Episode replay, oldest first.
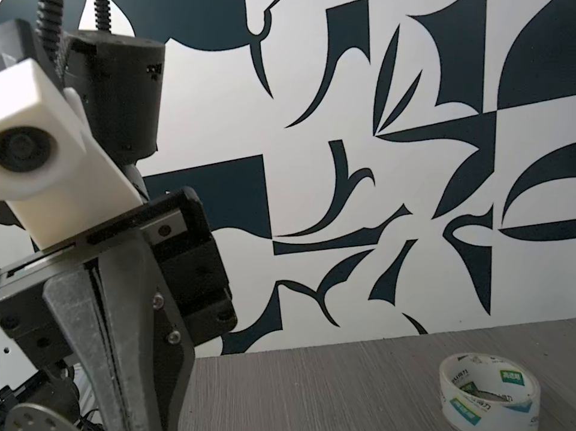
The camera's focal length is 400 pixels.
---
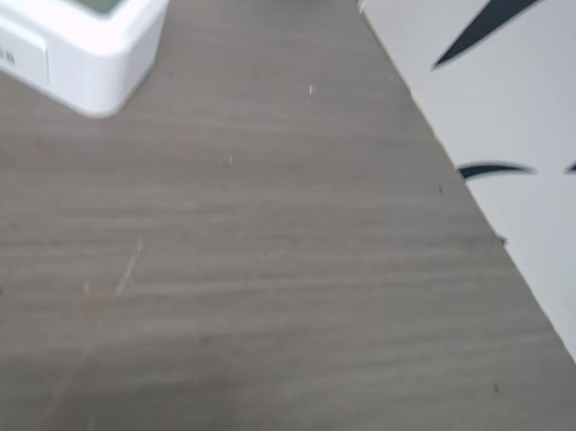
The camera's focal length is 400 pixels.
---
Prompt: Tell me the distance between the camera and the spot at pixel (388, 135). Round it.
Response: 13 inches.

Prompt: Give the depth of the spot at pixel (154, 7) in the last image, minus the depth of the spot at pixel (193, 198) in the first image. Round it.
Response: 1 inch.

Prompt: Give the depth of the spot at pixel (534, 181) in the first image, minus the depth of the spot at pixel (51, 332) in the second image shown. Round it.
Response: 23 inches.

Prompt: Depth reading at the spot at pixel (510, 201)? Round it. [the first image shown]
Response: 29 inches.

